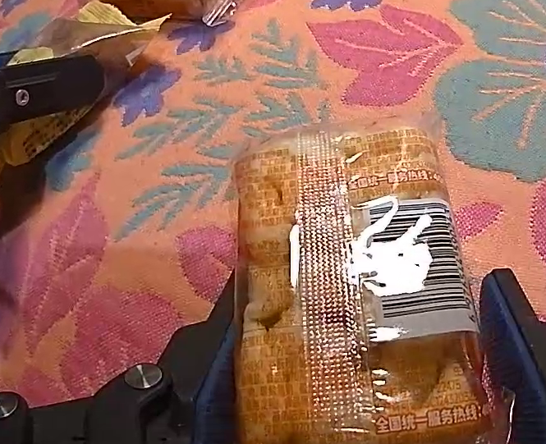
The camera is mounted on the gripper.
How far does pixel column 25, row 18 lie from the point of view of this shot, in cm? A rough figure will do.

26cm

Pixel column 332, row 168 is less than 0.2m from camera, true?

yes

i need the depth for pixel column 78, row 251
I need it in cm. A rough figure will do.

16cm

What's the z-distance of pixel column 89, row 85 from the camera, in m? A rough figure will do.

0.17m

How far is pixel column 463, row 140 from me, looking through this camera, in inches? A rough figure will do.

6in

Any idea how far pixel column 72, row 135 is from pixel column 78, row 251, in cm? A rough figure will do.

6cm

